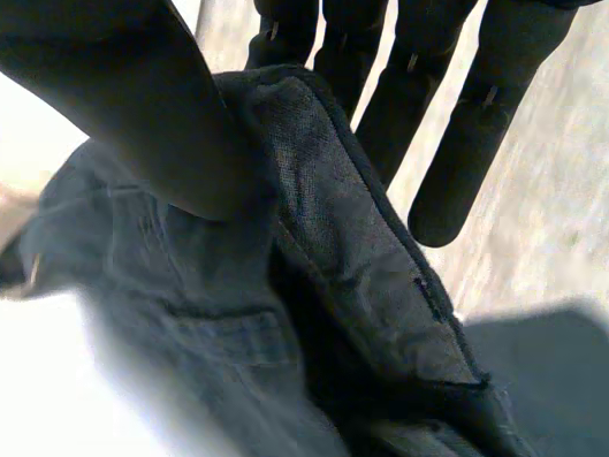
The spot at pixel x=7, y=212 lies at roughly 40 centimeters from the camera.
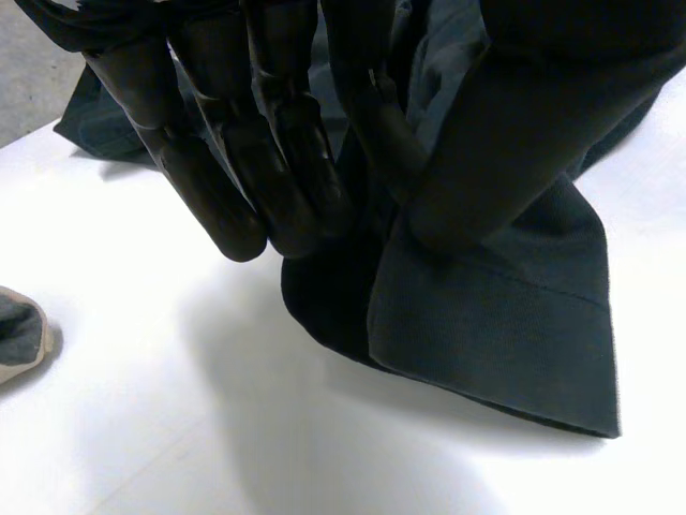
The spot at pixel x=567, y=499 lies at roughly 13 centimeters from the camera.
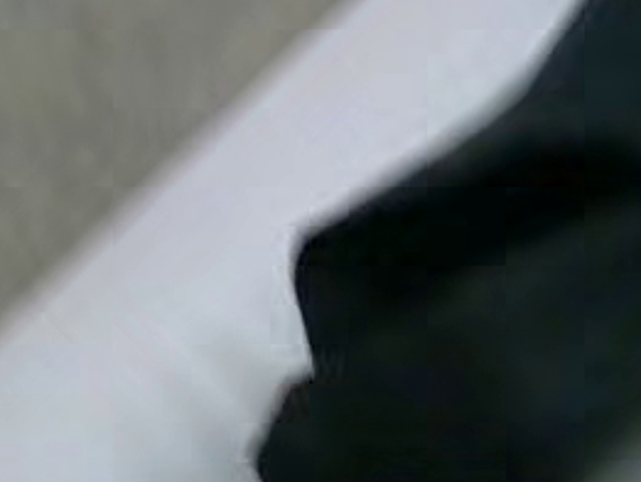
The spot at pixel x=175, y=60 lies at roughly 58 centimeters from the camera.
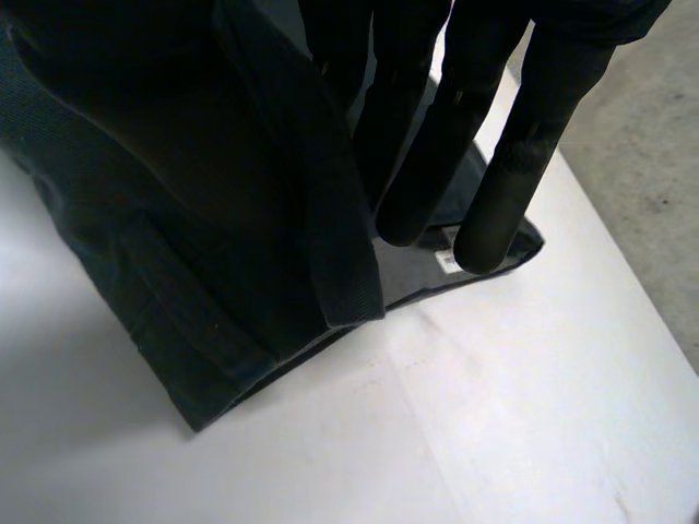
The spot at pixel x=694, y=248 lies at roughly 56 centimeters from the camera.
